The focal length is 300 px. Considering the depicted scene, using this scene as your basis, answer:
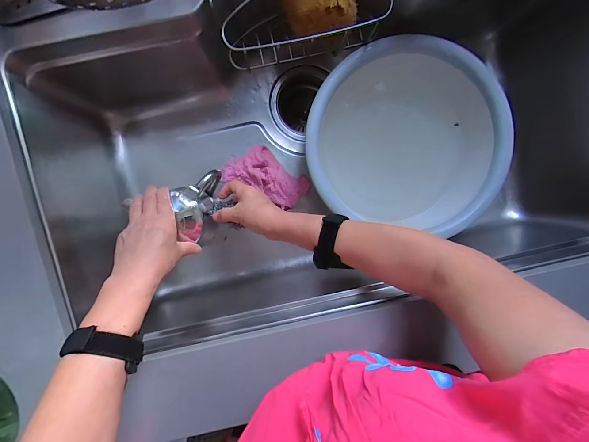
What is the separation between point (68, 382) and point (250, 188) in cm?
28.6

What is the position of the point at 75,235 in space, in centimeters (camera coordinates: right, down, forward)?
(-30.4, 2.1, 41.4)

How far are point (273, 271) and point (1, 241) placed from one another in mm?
385

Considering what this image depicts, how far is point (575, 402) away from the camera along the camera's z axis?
0.149m

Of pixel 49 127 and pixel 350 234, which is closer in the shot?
pixel 350 234

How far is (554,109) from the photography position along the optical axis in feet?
1.808

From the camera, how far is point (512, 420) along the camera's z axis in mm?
173

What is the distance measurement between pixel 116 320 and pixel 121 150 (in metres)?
0.360

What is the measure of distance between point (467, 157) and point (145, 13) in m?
0.548

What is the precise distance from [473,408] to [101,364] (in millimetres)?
296

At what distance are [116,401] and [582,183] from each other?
0.707m

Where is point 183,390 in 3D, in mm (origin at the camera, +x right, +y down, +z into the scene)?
(-176, 270, 473)

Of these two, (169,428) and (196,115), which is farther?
(196,115)

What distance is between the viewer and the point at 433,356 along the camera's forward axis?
375mm

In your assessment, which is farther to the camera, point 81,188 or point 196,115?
point 196,115

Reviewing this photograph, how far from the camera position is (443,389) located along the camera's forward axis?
0.761 ft

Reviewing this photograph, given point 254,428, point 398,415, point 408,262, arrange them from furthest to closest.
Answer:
point 408,262 → point 254,428 → point 398,415

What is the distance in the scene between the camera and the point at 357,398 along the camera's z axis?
0.223 m

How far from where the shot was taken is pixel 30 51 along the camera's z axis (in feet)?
1.159

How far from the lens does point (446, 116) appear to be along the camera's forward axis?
561mm

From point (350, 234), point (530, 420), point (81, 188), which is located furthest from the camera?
point (81, 188)

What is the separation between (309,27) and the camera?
1.413 ft

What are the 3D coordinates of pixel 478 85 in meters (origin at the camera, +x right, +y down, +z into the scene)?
(0.305, -0.225, 0.493)
